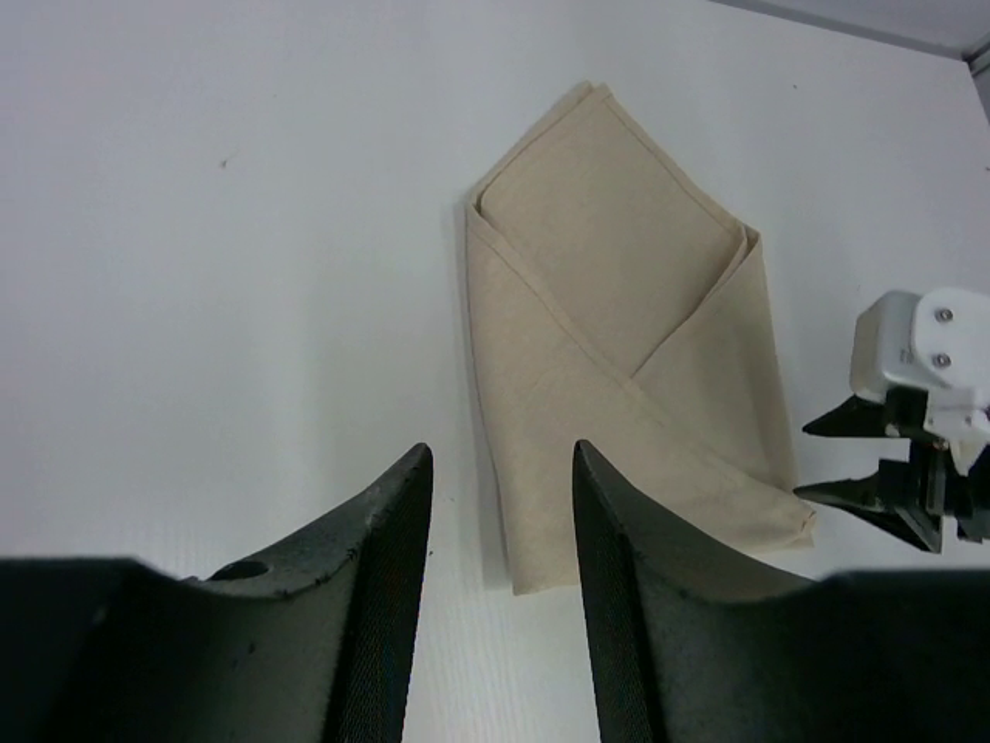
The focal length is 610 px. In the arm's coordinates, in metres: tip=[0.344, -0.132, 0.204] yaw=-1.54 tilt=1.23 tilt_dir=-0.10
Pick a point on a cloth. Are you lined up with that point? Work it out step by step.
Cloth: pixel (624, 332)
Going straight down, the gripper lands at: (373, 517)
Offset right in the picture ≈ 0.159 m
Offset up in the picture ≈ 0.127 m
Picture right, in the arm's axes = (cos(yaw), sin(yaw)) = (cos(-1.54), sin(-1.54)) = (0.031, -1.000)
Picture up, in the arm's axes = (-sin(yaw), cos(yaw)) = (1.000, 0.031)
Move = offset right × picture right + offset up × picture up = 0.159 × (0.031, -1.000) + 0.127 × (1.000, 0.031) = (0.132, -0.155) m
Target = tip + move = (0.344, -0.132) + (0.132, -0.155) = (0.476, -0.287) m
Length of the move = √(0.132² + (-0.155)²) = 0.204 m
Lined up (within 0.02 m)? 0.204 ≥ 0.02, so no
